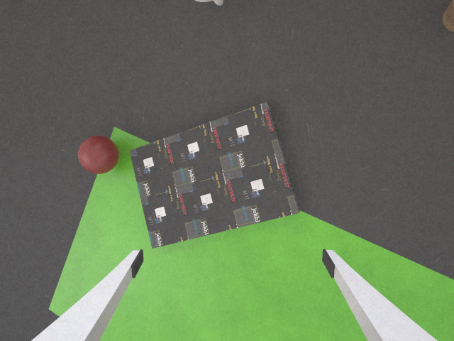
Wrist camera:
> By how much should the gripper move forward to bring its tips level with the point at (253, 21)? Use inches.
12.4 in
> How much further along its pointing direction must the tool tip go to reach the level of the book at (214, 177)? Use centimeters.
26.6 cm
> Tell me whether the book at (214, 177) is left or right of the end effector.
left
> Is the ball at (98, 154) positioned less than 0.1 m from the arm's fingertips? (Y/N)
N
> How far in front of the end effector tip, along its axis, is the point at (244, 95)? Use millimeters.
294 mm
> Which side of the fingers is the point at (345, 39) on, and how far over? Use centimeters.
right by 13.5 cm
